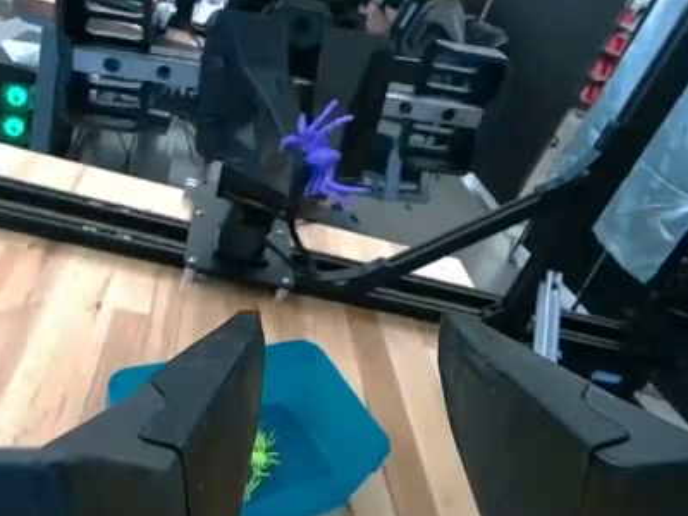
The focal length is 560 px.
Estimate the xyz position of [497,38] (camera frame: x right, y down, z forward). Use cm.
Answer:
(55.0, -78.9, 201.7)

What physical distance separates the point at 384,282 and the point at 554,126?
9.534 ft

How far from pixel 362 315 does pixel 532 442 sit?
0.603 m

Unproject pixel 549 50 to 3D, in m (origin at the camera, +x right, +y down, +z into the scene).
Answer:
(1.192, -1.209, 3.287)

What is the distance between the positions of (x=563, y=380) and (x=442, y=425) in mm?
514

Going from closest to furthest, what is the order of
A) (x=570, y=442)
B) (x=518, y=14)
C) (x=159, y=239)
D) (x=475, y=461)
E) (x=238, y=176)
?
(x=570, y=442) < (x=475, y=461) < (x=238, y=176) < (x=159, y=239) < (x=518, y=14)

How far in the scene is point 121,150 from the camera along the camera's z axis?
2.356m

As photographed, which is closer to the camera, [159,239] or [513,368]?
[513,368]

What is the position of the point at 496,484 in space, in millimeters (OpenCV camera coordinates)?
(22, 33, 84)

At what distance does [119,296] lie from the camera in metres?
0.546

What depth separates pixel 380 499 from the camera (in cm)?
46.3

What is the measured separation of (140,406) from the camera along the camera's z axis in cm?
6.6

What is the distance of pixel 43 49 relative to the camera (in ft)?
4.966

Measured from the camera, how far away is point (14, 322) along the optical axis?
1.541 feet

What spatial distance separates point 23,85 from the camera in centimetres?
181.2

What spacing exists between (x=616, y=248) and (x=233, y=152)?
2.694 meters

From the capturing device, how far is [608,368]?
79.9 cm

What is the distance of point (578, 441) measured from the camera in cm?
6.4

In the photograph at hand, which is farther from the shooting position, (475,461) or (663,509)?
(475,461)

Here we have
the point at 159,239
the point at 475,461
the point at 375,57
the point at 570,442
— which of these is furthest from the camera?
the point at 159,239

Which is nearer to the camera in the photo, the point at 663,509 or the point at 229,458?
the point at 663,509

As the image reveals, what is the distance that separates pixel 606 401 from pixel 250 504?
1.075 ft

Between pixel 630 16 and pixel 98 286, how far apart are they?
320.9cm
